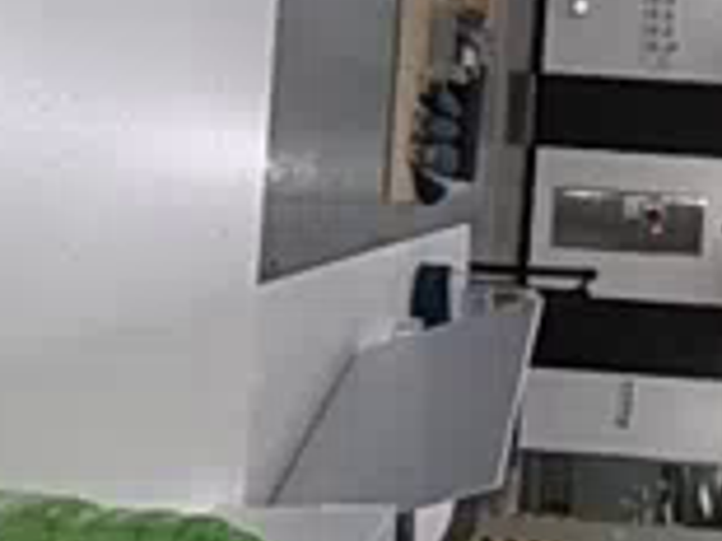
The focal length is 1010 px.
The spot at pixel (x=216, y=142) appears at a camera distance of 496 mm.
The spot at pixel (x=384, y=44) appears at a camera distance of 4054 mm.
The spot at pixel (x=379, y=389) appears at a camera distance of 1113 mm.
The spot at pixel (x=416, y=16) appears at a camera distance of 4479 mm.
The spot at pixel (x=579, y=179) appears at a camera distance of 9617 mm.
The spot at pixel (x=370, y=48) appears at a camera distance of 3932 mm.
